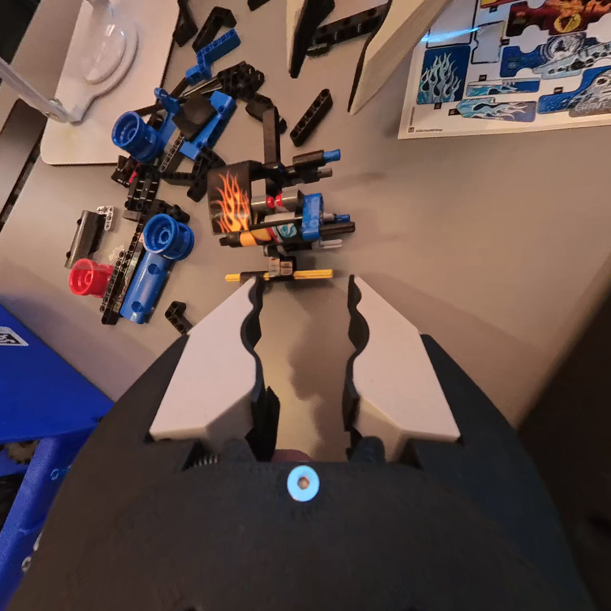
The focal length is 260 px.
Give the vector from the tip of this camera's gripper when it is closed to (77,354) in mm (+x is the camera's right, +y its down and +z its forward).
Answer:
(-205, 59, 78)

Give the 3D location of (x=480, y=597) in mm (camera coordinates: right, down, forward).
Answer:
(25, 42, 37)

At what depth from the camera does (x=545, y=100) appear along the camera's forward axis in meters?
0.134

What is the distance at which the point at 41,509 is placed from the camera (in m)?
0.157

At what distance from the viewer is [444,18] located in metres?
0.156

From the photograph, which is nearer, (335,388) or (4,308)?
(335,388)

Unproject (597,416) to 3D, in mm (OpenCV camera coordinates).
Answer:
(113, 43, 99)

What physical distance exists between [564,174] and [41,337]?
41.6 centimetres

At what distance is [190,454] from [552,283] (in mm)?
165

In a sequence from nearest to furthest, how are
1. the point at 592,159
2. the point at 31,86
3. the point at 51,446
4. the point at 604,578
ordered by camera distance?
the point at 604,578
the point at 592,159
the point at 51,446
the point at 31,86

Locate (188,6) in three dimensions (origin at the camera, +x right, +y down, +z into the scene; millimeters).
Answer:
(-111, -284, 243)

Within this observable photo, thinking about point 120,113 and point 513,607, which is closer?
point 513,607

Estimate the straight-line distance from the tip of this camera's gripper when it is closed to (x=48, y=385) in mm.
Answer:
205

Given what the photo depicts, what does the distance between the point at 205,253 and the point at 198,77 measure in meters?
0.158

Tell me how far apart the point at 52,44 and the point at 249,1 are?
1.000 feet

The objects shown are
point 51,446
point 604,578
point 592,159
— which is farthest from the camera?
point 51,446

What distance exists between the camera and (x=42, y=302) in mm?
258

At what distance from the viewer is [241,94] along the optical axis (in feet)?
0.660

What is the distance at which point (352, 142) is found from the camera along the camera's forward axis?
0.552 ft

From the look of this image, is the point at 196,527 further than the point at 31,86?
No

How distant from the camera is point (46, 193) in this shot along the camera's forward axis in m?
0.281

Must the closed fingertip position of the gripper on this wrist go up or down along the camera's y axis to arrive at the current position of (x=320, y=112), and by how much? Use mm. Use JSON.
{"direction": "up", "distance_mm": 116}

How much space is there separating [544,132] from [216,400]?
0.197 meters

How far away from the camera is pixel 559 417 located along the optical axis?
0.349ft

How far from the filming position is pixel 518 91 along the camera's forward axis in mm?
139

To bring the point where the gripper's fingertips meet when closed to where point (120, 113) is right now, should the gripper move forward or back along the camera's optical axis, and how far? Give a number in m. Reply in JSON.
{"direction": "forward", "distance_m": 0.097}

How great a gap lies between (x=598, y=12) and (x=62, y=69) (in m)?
0.490
